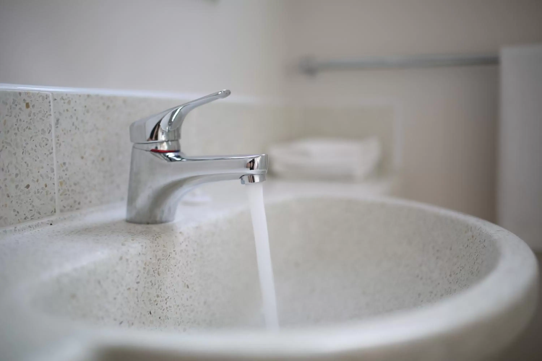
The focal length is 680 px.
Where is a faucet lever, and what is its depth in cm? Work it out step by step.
Pixel: (168, 121)
Opposite edges: (130, 139), (228, 91)
Size in the image = sqrt((228 - 130)^2 + (139 - 91)^2) = 109 px
True size: about 11.3 cm
Distance = focal length * true size / size in the image = 680 * 11.3 / 109 = 70.5 cm
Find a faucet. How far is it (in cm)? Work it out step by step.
Pixel: (176, 167)
Opposite edges: (128, 184), (266, 155)
Size in the image = sqrt((266 - 128)^2 + (184 - 155)^2) = 141 px
True size: about 14.5 cm
Distance = focal length * true size / size in the image = 680 * 14.5 / 141 = 69.9 cm
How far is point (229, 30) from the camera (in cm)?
103.2
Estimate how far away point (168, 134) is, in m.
0.696
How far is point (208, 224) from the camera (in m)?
0.755
